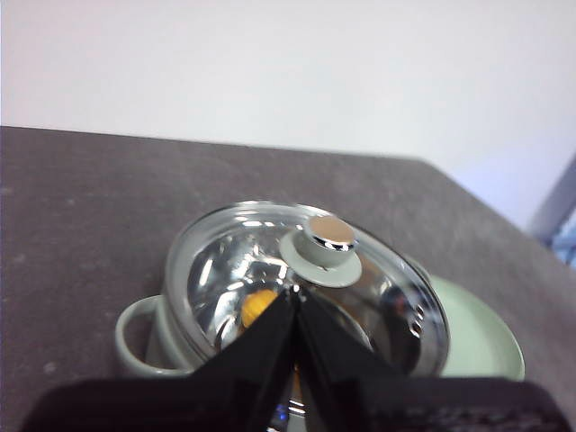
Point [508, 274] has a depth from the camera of 28.6 inches.
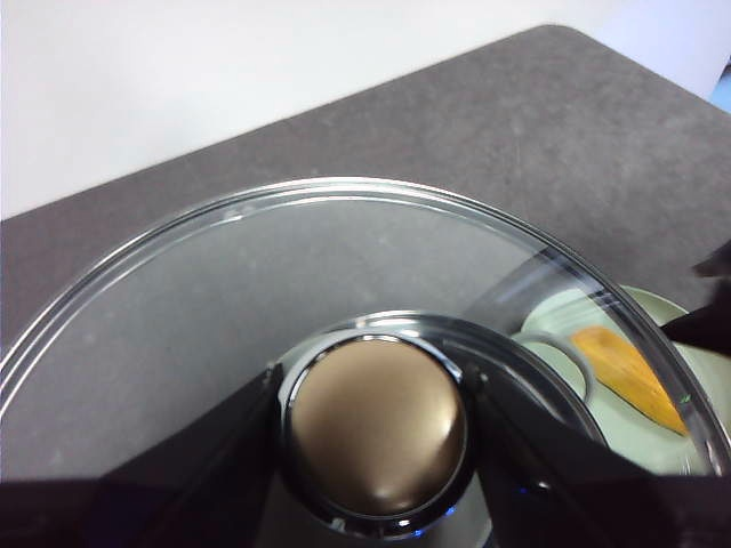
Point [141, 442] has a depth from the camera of 18.2 inches.
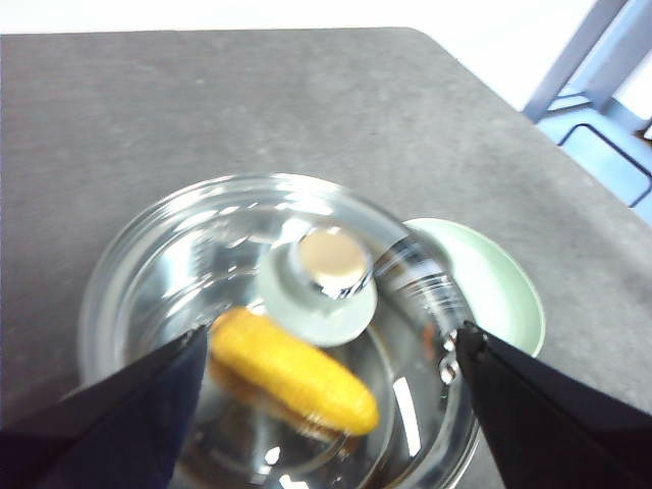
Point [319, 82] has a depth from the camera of 29.0 inches.
